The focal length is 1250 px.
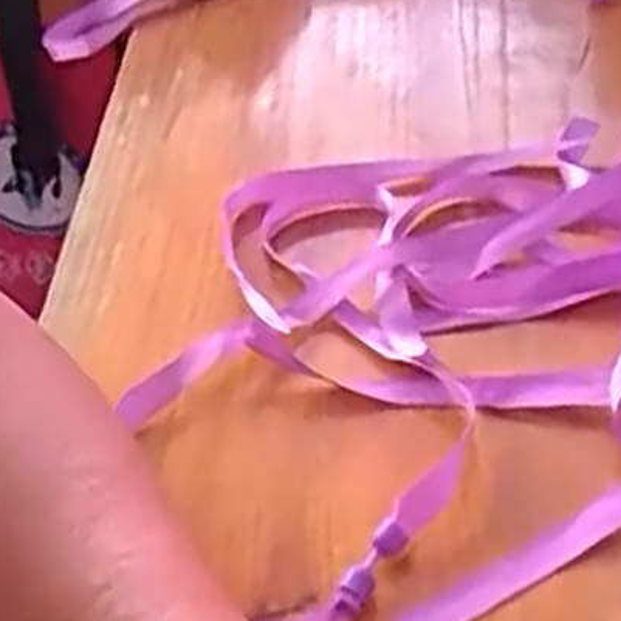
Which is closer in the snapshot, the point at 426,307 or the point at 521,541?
the point at 521,541

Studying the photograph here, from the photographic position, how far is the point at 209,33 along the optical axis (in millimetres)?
544

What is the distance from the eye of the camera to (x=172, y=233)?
43.0cm

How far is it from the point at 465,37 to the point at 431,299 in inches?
6.57

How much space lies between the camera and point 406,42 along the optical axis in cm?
51.5

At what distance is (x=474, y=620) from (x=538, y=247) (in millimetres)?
148

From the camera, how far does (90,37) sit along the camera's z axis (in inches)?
21.91

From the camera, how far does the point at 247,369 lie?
1.224 feet

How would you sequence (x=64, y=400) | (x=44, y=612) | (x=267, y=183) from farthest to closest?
(x=267, y=183), (x=64, y=400), (x=44, y=612)

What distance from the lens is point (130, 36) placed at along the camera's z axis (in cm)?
55.5

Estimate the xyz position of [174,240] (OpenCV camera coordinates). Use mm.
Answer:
(-46, -24, 426)

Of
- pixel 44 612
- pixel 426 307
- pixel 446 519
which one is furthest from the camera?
pixel 426 307

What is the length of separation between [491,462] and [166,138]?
20.9 cm

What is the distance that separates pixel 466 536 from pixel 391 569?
0.073 ft

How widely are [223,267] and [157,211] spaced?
0.051m

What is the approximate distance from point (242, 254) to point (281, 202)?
1.19 inches

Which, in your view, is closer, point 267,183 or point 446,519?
point 446,519

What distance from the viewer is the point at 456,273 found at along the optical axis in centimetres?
38.6

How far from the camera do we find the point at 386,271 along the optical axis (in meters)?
0.391

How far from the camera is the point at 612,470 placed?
0.329m

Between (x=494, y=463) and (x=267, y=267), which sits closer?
(x=494, y=463)

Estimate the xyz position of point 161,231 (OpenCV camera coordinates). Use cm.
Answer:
(-5.2, -2.7, 43.3)

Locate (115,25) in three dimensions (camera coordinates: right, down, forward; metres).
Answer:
(-0.089, -0.130, 0.569)
